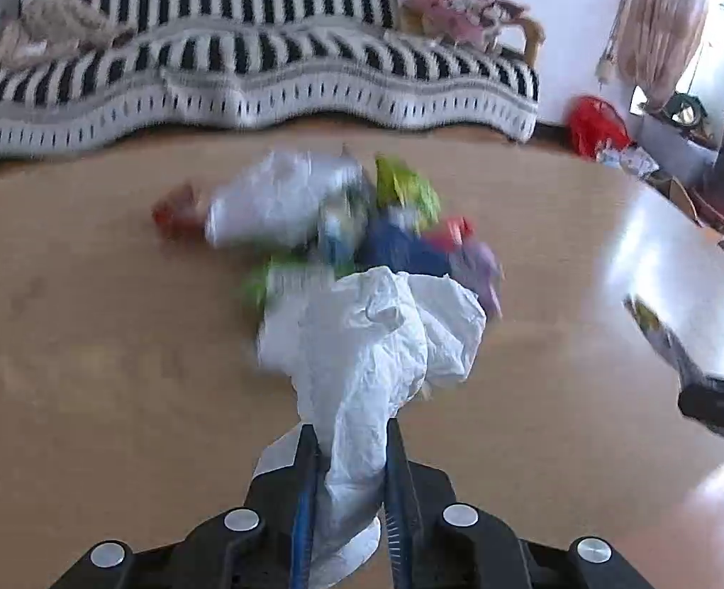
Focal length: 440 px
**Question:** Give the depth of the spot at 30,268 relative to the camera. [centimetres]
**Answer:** It's roughly 29.6 cm from the lens.

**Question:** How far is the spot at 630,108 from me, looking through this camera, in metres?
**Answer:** About 2.210 m from the camera.

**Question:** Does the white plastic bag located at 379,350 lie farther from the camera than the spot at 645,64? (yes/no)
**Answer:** no

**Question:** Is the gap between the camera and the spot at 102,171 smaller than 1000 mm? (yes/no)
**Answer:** yes

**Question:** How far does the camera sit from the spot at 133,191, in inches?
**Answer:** Approximately 15.7 in.

